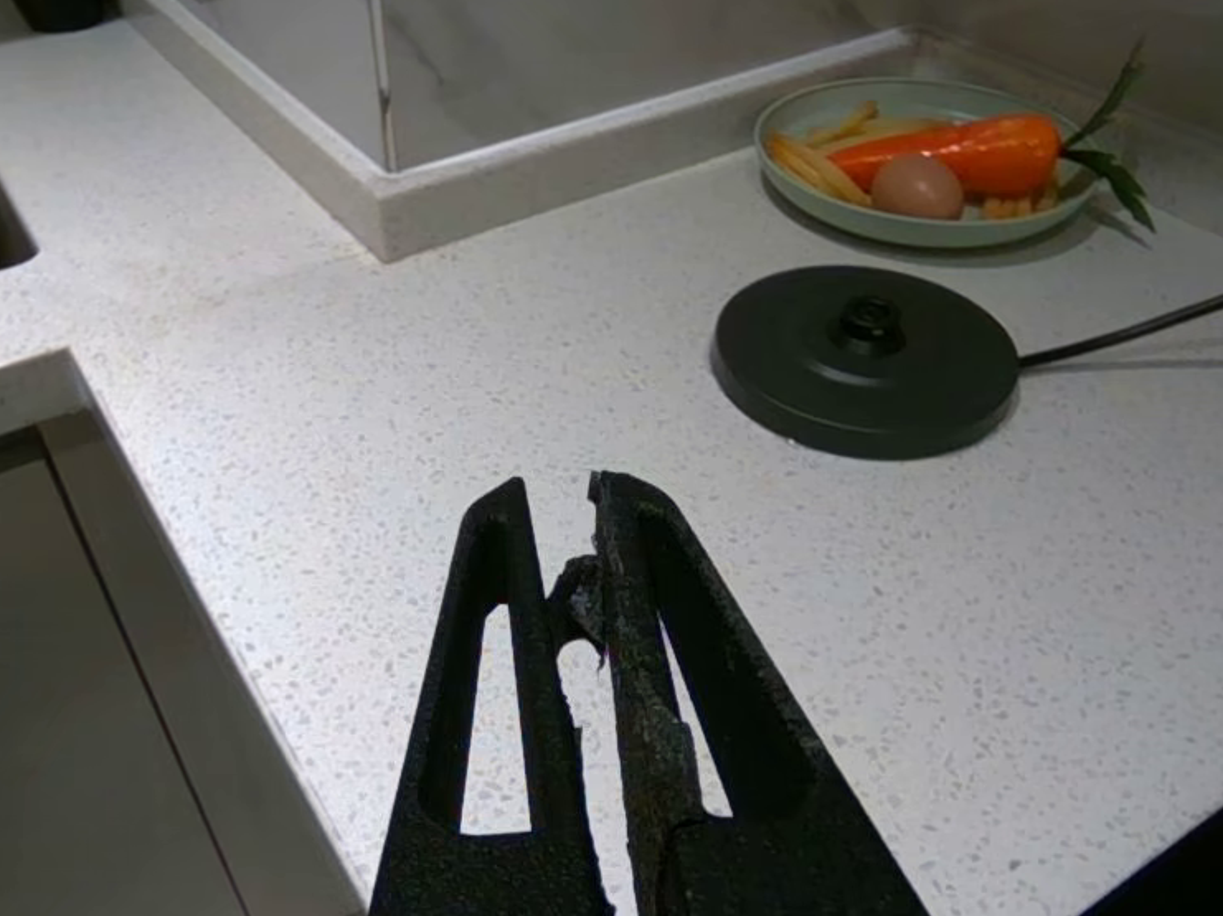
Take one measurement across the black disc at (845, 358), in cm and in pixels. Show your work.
Real size ≈ 14.0 cm
Endpoints: (715, 334), (1013, 390)
Size in the image = √((1013 - 715)² + (390 - 334)²) = 303 px
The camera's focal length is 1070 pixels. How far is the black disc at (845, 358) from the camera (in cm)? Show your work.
Distance from the camera = focal length × real size / size in the image = 1070 × 14.0 / 303 = 49.4 cm
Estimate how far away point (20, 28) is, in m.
0.91
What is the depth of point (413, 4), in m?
0.54
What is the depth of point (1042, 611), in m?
0.41
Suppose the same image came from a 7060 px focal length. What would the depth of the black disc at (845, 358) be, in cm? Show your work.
Distance from the camera = focal length × real size / size in the image = 7060 × 14.0 / 303 = 326.2 cm
